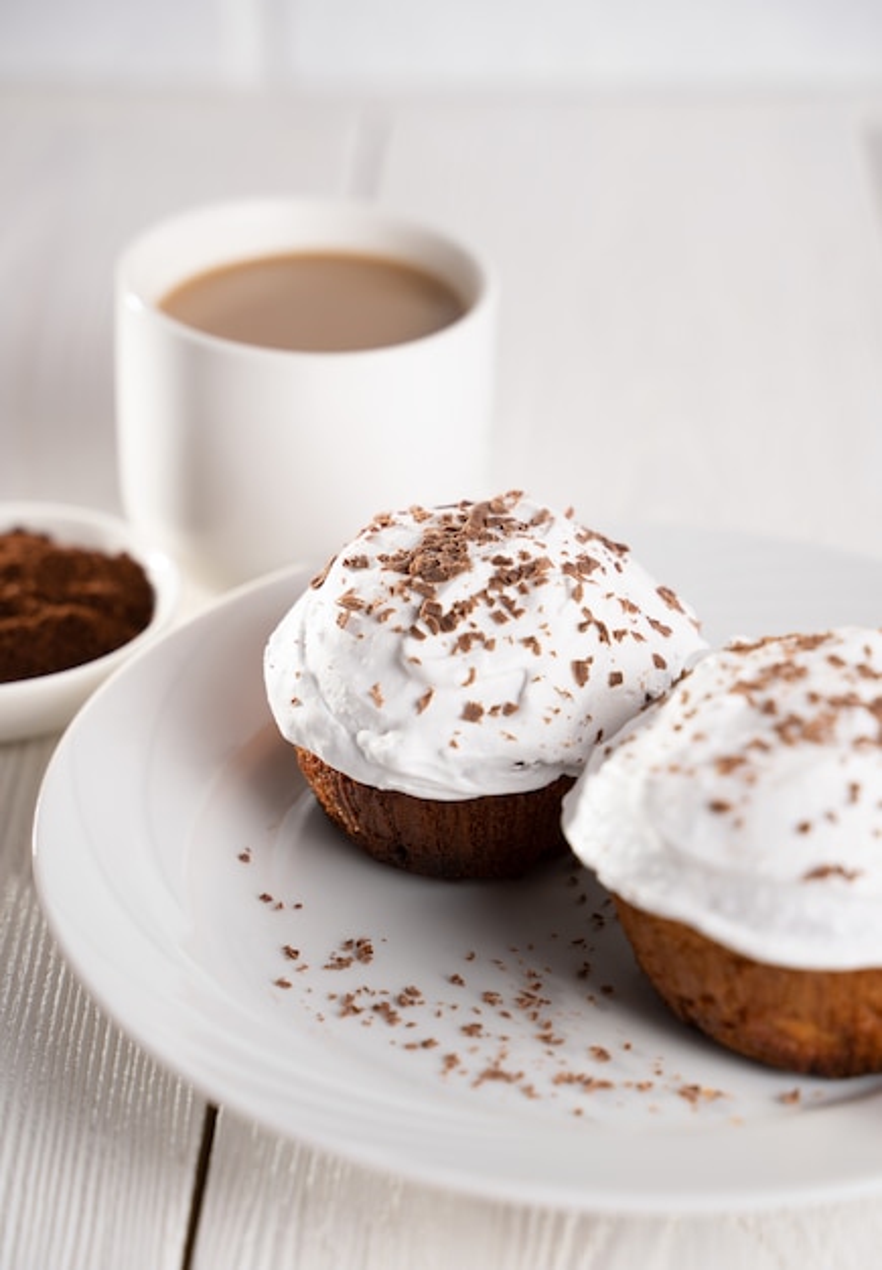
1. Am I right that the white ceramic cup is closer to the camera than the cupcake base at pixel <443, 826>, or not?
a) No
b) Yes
a) No
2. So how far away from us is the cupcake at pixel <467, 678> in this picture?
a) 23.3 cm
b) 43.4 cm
b) 43.4 cm
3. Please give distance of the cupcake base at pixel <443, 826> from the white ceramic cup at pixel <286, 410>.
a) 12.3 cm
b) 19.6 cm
a) 12.3 cm
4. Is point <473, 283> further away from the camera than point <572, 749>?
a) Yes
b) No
a) Yes
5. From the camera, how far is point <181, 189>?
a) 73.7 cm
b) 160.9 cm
a) 73.7 cm
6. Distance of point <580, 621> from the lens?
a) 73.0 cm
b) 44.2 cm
b) 44.2 cm
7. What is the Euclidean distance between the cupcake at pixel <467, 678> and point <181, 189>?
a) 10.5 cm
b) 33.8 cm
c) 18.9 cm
b) 33.8 cm
